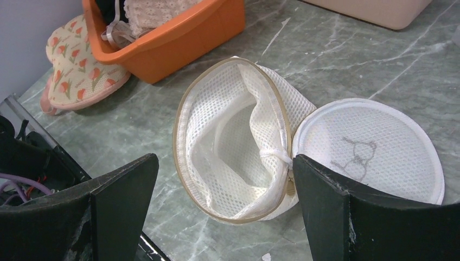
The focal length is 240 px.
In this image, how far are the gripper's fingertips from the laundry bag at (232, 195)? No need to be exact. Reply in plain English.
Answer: Around 13 cm to the laundry bag at (232, 195).
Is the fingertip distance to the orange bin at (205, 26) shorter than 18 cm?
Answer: no
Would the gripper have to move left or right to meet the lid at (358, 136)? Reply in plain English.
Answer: Hmm, right.
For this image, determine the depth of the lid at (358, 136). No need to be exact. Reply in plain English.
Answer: Approximately 29 cm.
